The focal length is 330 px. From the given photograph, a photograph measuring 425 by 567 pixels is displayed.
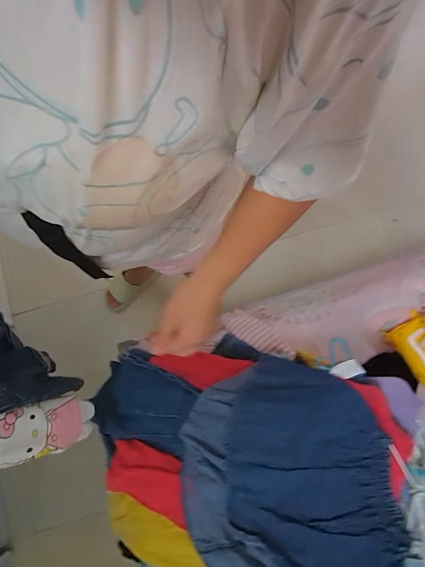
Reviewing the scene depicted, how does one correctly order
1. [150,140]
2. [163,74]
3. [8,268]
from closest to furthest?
[163,74], [150,140], [8,268]

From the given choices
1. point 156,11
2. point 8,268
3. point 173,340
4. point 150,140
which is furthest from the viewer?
point 8,268

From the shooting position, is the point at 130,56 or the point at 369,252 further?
the point at 369,252

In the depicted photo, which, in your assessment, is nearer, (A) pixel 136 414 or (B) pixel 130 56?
(B) pixel 130 56

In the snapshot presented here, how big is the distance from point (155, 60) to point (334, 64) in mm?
110

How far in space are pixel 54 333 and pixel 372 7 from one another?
140.5cm

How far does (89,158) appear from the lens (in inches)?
8.67

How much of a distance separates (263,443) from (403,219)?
1.18m

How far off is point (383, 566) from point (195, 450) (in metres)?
0.30

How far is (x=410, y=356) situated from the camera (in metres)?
0.77

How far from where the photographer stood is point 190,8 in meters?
0.17

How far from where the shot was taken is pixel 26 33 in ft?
0.60

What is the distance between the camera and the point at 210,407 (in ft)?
1.86

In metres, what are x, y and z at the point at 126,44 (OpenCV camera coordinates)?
(-0.045, -0.122, 0.179)

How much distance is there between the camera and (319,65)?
0.700ft

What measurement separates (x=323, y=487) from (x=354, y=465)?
0.06 metres

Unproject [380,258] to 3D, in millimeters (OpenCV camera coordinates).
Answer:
(661, -91, 1328)

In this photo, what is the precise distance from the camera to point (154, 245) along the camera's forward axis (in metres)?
0.47

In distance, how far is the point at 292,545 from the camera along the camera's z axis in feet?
1.45

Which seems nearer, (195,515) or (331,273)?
(195,515)

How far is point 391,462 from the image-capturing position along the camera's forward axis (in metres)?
0.48

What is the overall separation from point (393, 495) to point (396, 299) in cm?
53.3

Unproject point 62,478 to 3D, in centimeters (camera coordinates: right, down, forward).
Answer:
(-51.8, 67.3, 105.4)
